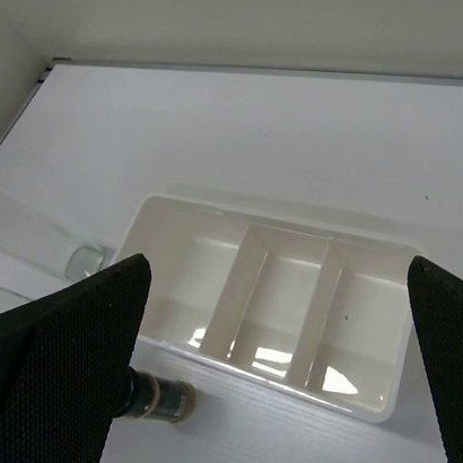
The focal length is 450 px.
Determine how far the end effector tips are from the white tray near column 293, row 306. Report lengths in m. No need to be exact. 0.32 m from the fingertips.
